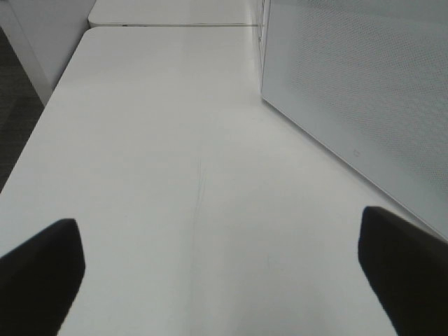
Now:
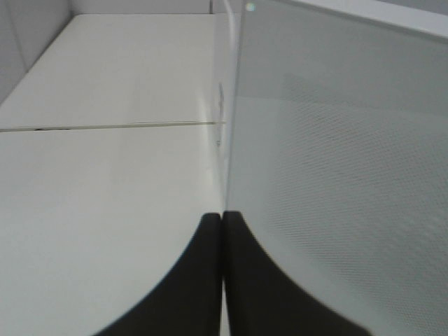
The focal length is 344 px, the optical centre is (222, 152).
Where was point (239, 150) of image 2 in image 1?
[274, 33]
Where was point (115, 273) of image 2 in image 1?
[189, 116]
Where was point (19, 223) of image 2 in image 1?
[124, 86]
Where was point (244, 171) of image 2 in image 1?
[276, 49]
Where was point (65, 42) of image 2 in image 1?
out of view
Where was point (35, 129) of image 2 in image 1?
[122, 25]
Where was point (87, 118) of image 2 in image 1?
[159, 18]
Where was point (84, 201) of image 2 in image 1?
[164, 76]
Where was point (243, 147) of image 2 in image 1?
[276, 30]
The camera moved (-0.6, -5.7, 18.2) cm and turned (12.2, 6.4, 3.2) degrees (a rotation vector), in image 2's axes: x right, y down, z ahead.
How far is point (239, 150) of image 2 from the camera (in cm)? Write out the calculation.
In image 1: (274, 33)
Lens distortion: small
Without the rotation = (274, 33) rotated by (-12.2, -6.4, -3.2) degrees = (229, 110)
Parallax in y = 110 - 150 = -40 px
Pixels from centre = 110 - 152 = -42 px
Depth = (focal length * move down - pixels from centre * move ahead) / parallax = (344 * (-5.7) - (-42) * 18.2) / (-40) = (-1960.8 - (-764.4)) / (-40) = -1196.4 / (-40) = 29.9 cm
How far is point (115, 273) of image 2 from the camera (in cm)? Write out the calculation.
In image 1: (189, 116)
Lens distortion: small
Without the rotation = (189, 116) rotated by (-12.2, -6.4, -3.2) degrees = (150, 193)
Parallax in y = 193 - 273 = -80 px
Pixels from centre = 193 - 152 = 41 px
Depth = (focal length * move down - pixels from centre * move ahead) / parallax = (344 * (-5.7) - 41 * 18.2) / (-80) = (-1960.8 - 746.2) / (-80) = -2707 / (-80) = 33.8 cm
